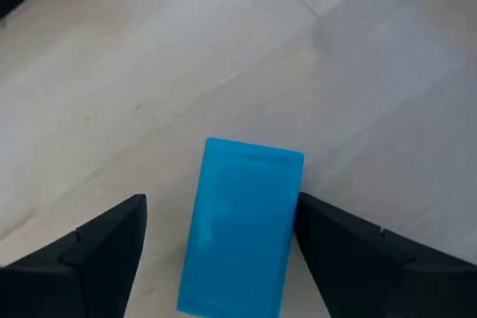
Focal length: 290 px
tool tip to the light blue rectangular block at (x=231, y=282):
29 millimeters
